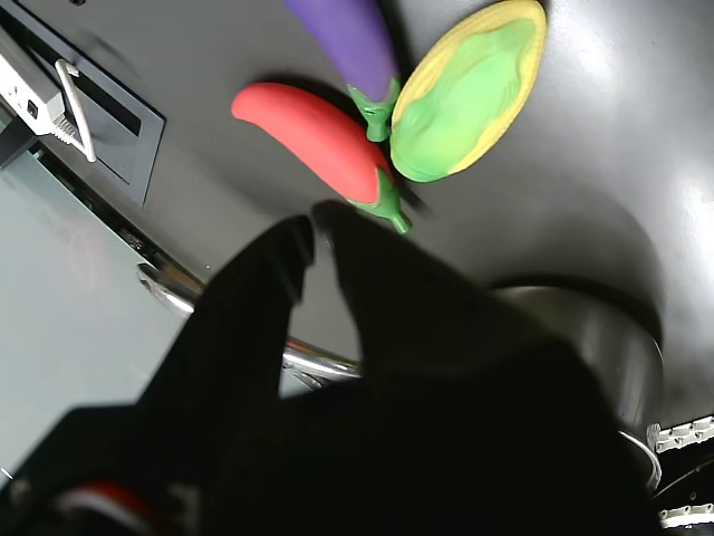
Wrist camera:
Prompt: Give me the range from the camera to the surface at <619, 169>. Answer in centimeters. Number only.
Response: 21.7

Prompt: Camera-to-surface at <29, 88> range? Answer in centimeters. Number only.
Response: 35.0

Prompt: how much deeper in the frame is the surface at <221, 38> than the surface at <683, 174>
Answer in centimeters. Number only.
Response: 7.5

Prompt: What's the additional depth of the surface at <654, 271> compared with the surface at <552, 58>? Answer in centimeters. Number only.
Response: 5.9

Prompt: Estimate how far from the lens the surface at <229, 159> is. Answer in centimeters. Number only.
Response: 35.9

